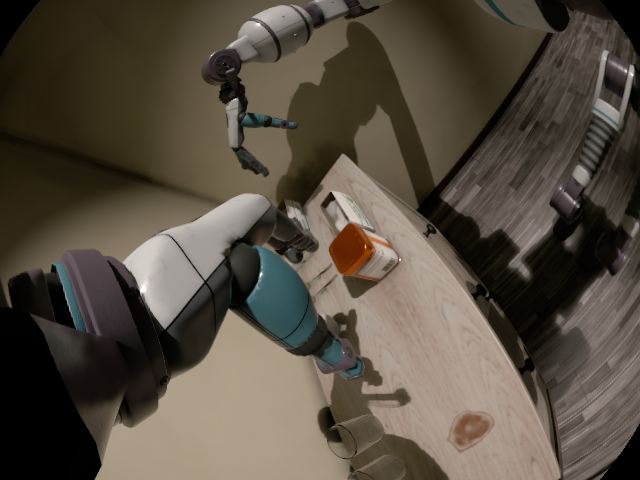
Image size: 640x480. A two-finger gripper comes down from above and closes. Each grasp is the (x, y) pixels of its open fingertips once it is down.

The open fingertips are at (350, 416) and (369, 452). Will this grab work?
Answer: Yes

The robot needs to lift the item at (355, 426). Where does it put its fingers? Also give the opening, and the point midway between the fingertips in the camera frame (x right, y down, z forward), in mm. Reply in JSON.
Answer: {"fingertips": [[354, 415], [368, 454]], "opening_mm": 90, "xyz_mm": [77, 366, 298]}

